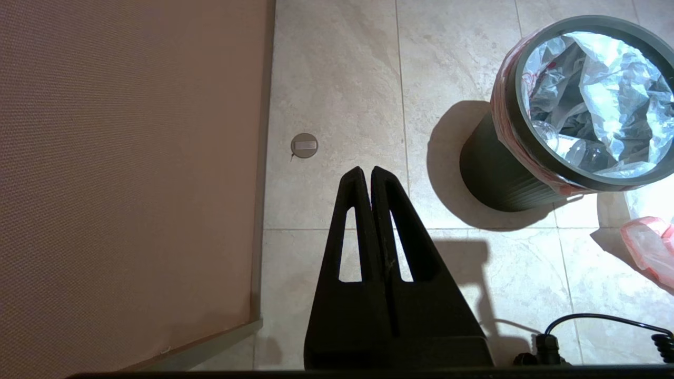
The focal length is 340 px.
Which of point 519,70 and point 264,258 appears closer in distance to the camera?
point 519,70

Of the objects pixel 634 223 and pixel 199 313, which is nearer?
pixel 199 313

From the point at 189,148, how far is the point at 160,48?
10.3 cm

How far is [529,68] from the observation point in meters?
0.509

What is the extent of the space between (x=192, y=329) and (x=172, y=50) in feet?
0.997

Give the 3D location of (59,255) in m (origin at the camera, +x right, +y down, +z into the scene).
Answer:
(-0.177, 0.039, 0.219)

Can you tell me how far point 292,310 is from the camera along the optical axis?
0.649 m

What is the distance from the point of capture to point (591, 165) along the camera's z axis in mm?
510

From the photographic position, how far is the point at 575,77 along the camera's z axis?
1.749 ft

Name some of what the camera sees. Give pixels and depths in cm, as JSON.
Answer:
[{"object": "black bin", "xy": [494, 173], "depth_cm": 60.1}]

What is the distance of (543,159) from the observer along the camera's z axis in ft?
1.454

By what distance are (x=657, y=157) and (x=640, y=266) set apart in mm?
321

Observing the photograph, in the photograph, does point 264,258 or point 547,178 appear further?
point 264,258

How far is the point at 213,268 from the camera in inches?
17.20

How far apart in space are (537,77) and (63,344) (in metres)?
0.664

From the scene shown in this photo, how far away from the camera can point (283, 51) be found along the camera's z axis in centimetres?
81.1

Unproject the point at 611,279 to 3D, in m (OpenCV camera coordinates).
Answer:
(0.548, 0.171, 0.677)

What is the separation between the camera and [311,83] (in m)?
0.800
